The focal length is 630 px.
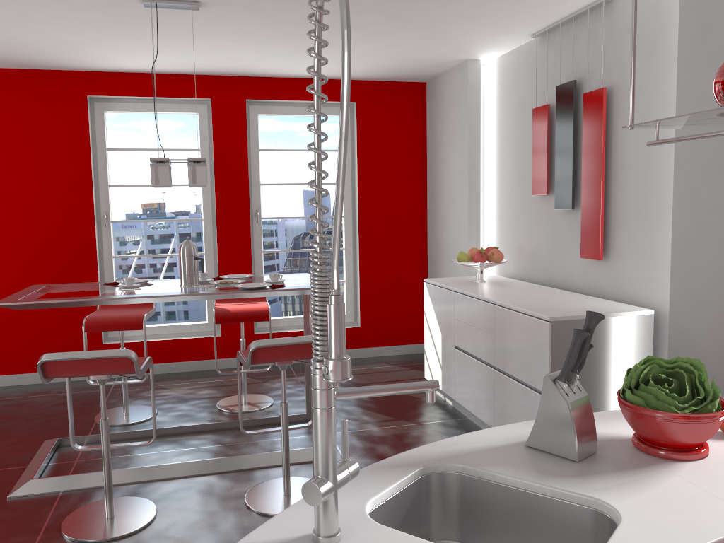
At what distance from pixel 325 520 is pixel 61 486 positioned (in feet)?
9.10

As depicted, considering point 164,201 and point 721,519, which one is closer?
point 721,519

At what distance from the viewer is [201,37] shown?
4.25 m

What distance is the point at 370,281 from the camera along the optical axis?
19.6 ft

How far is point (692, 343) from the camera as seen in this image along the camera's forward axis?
2.83 metres

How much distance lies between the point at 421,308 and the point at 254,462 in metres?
2.96

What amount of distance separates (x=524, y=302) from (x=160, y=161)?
2.19m

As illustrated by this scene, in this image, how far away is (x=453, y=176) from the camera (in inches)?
213

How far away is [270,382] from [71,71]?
3042mm

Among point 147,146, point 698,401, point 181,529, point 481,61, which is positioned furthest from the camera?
point 147,146

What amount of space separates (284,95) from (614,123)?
3019 millimetres

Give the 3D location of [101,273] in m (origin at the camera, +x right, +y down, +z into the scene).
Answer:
(-2.28, 0.02, 5.49)

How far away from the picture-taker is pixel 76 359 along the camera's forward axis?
8.59 ft

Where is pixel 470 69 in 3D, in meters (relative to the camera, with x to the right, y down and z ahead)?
(0.87, -1.62, 5.02)

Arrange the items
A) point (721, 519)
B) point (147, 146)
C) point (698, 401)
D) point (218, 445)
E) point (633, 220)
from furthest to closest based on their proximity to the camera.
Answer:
point (147, 146), point (218, 445), point (633, 220), point (698, 401), point (721, 519)

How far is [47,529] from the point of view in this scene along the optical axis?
9.41ft

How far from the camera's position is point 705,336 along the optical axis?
276cm

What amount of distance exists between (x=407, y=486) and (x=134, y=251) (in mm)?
4760

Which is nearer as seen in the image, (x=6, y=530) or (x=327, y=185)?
(x=6, y=530)

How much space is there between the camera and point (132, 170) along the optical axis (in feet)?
17.9

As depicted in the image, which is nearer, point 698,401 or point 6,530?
point 698,401

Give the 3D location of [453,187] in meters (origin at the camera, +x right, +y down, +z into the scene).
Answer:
(0.79, -0.72, 5.41)

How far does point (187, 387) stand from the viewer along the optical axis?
5108mm
